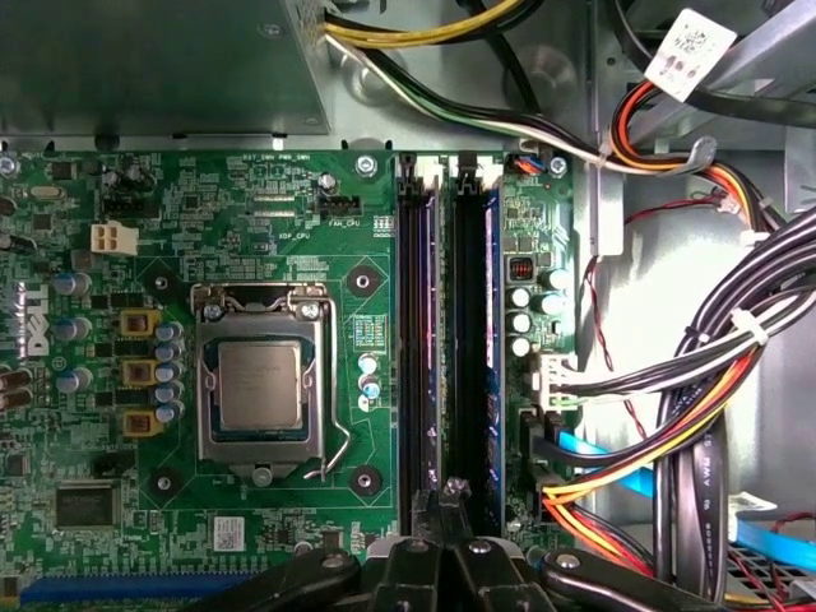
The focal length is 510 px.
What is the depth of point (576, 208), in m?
0.202
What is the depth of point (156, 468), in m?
0.189
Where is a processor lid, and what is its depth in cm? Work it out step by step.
Pixel: (258, 385)
Opposite edges: (260, 342), (260, 430)
Size in the image = 430 - 342 = 88 px
Real size ~ 3.2 cm
Distance from the camera = focal length * real size / size in the image = 510 * 3.2 / 88 = 18.5 cm
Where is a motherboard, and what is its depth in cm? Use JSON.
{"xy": [191, 228], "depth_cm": 18.9}
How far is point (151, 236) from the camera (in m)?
0.188
